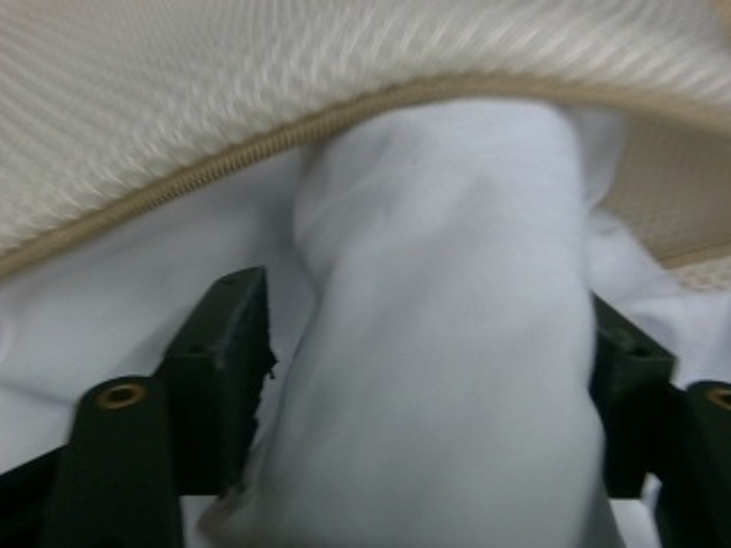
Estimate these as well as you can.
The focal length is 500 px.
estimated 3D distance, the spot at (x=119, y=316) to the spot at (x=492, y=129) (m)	0.11
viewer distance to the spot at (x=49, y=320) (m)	0.13
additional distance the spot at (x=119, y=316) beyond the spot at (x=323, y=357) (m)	0.06
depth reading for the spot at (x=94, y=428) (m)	0.06
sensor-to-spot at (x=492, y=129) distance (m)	0.09
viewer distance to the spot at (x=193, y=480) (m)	0.07
